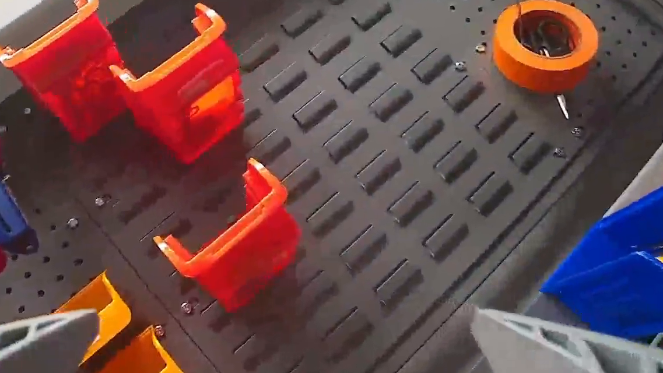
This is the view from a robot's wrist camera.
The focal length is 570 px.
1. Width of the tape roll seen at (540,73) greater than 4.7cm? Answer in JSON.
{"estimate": true}
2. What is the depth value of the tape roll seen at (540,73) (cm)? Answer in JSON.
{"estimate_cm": 61.2}
